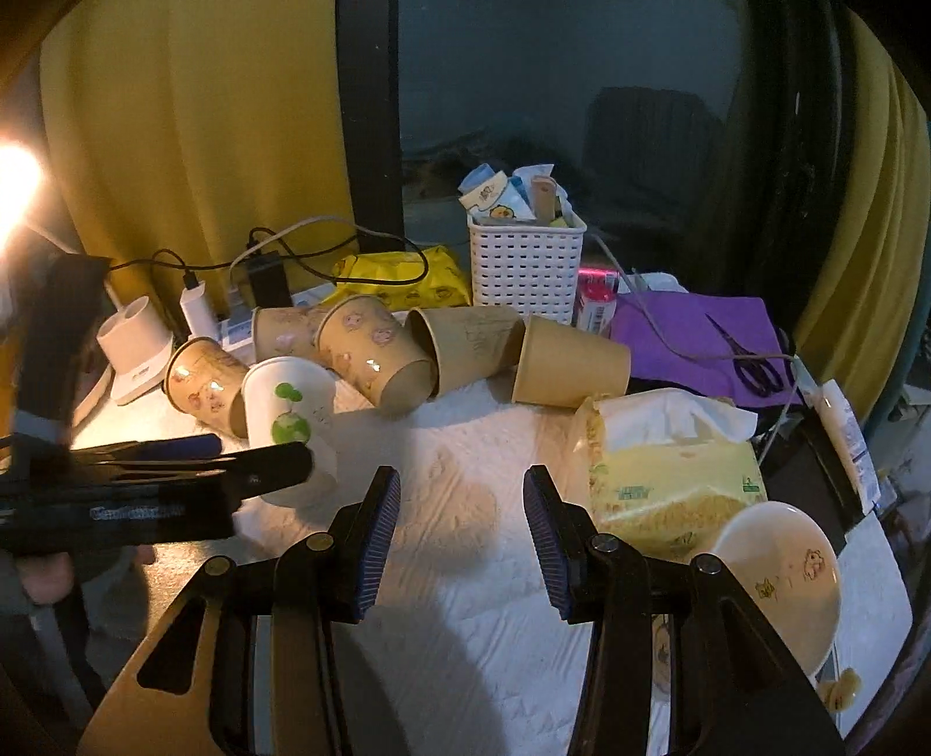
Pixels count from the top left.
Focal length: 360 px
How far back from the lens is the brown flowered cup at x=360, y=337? approximately 10.2in
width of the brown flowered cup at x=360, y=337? approximately 2.3in
